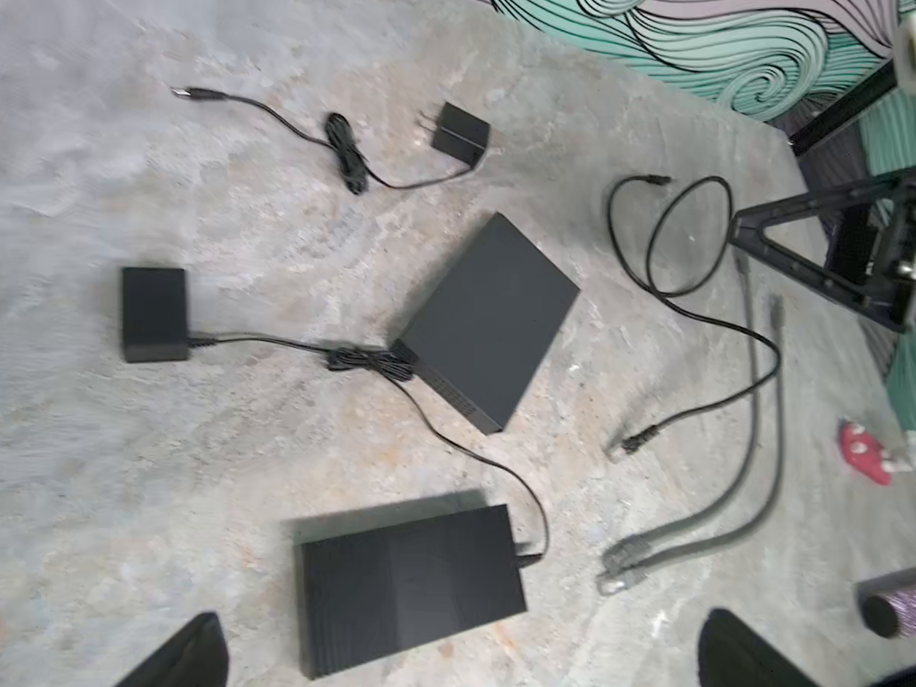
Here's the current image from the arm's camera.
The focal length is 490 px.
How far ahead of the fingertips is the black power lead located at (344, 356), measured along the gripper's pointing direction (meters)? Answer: 0.24 metres
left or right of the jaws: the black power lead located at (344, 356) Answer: left
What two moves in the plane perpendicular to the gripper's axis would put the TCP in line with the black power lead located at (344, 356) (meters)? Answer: left 0.08 metres and down 0.07 metres
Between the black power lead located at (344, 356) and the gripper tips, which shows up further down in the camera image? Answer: the gripper tips
